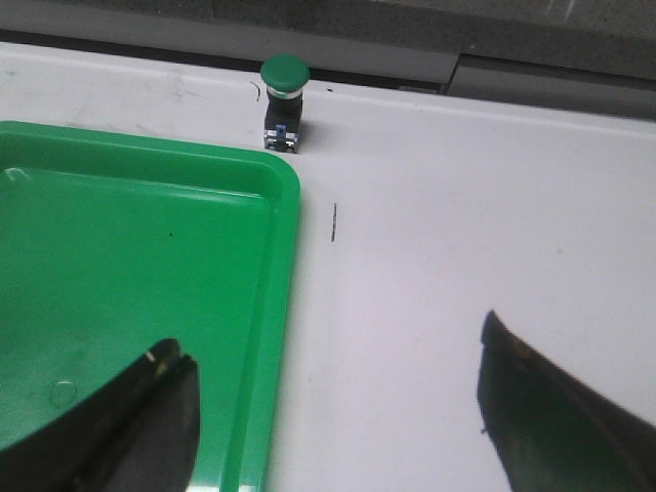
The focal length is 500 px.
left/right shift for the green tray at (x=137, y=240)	left: 0.14 metres
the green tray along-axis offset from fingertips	0.25 metres
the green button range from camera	0.39 metres
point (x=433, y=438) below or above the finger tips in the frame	below
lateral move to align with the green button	left: 0.04 metres
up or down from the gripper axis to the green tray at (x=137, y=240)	down
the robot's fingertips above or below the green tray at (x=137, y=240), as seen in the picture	below
